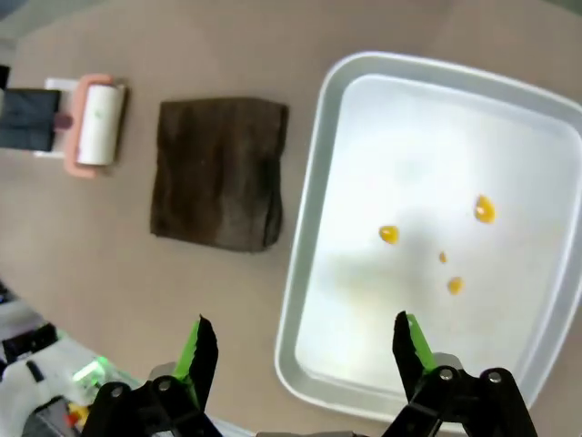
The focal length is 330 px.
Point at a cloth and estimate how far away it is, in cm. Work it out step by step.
Location: (216, 195)
Edges: (214, 246), (226, 99)
Apparent size = √((226 − 214)² + (246 − 99)²) = 147 px
True size ≈ 16.3 cm
Depth = focal length × true size / apparent size = 330 × 16.3 / 147 = 36.6 cm
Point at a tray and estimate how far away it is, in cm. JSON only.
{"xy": [416, 136], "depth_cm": 29.4}
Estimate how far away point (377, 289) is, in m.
0.318
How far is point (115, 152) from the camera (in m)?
0.411
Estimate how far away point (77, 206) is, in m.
0.449
